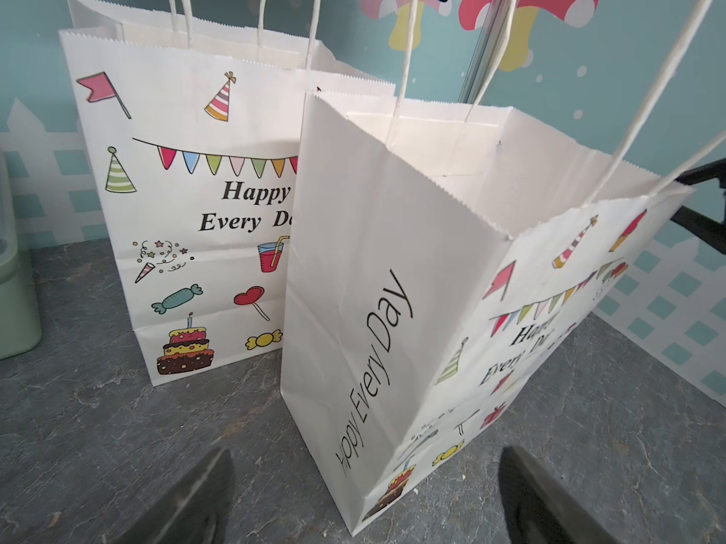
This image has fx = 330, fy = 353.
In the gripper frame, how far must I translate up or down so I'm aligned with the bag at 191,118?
8.2 cm up
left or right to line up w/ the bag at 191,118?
left
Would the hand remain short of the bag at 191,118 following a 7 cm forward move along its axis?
yes
